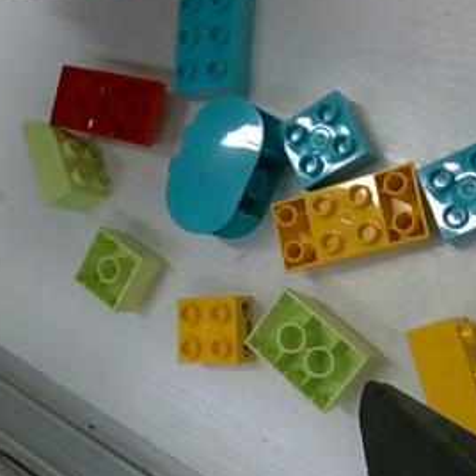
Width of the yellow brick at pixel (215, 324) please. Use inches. The yellow brick at pixel (215, 324) is approximately 1.4 in in width.
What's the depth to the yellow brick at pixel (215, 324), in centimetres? Seen from the camera, the yellow brick at pixel (215, 324) lies at a depth of 32.1 cm.
